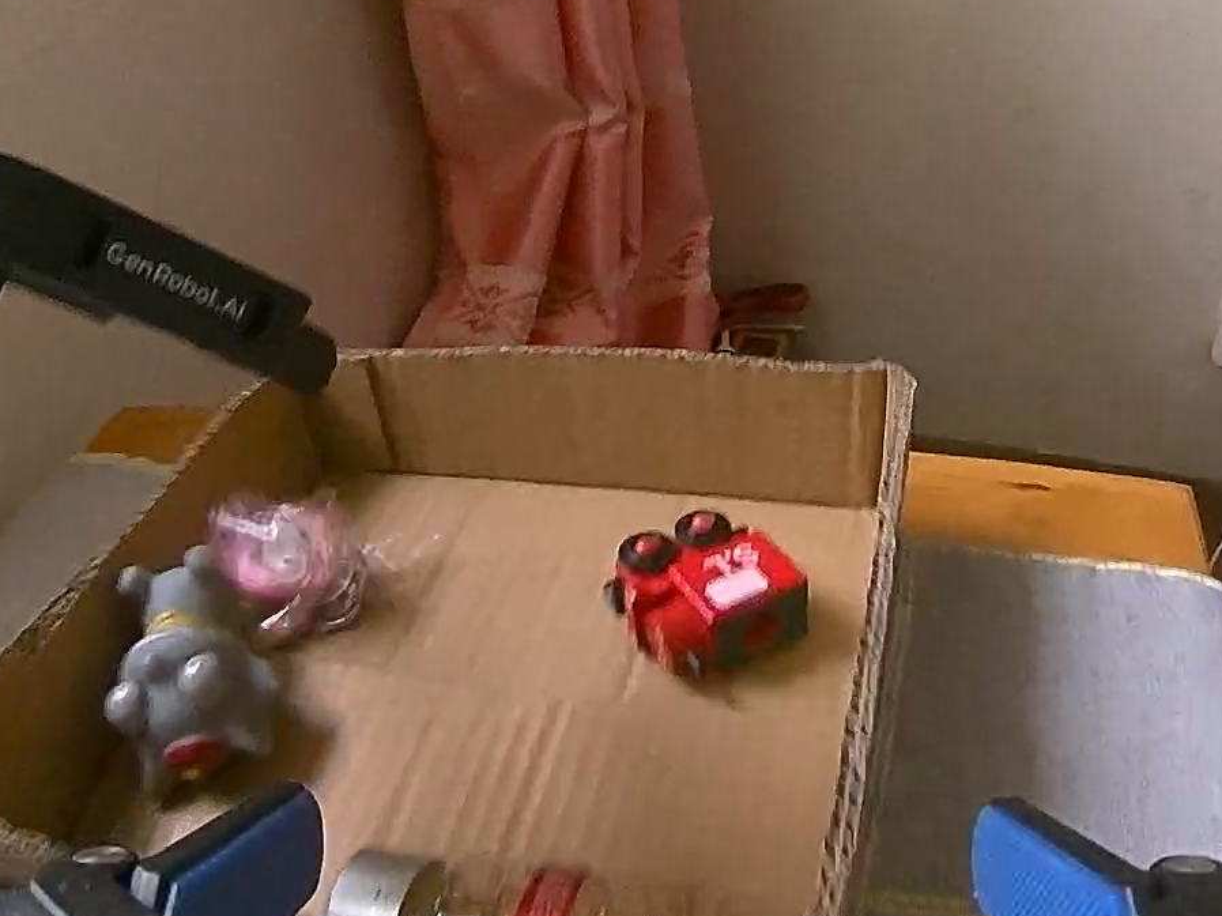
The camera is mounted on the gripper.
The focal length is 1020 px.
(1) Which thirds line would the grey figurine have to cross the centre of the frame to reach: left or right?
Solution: right
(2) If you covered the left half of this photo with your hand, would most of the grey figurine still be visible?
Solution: no
